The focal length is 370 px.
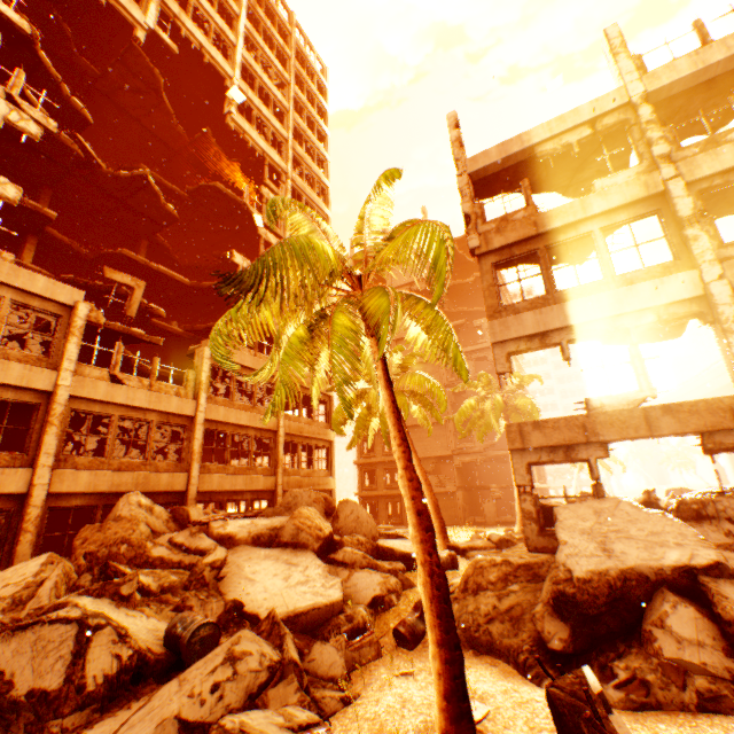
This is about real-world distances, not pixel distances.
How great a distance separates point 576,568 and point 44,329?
61.0ft

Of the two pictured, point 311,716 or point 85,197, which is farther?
point 85,197

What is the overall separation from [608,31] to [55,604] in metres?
19.1

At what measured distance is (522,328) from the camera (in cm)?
1019

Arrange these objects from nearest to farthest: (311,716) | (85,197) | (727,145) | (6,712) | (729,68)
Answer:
(311,716) → (6,712) → (727,145) → (729,68) → (85,197)

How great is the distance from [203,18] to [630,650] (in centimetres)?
3257

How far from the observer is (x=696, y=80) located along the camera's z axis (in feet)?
32.5

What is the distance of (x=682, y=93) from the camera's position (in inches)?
408

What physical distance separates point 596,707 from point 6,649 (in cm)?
632

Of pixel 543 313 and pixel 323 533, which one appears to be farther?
pixel 323 533

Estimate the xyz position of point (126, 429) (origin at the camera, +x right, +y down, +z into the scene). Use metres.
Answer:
(-12.36, 3.21, 18.88)

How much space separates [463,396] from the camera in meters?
40.5

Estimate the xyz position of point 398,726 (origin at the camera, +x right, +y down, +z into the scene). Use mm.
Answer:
(392, 4466, 4559)

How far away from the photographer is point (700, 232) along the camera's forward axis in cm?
863

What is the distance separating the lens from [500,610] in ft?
23.3

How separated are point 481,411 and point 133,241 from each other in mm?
25493

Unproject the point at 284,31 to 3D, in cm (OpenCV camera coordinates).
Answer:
(-672, -2748, 3006)

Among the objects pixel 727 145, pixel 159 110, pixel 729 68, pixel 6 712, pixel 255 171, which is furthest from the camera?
pixel 255 171

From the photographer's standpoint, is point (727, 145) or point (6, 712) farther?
point (727, 145)

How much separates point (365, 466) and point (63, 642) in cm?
3360

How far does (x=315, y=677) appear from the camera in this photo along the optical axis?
6273 mm

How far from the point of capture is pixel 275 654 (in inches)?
182

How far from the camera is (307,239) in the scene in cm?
557
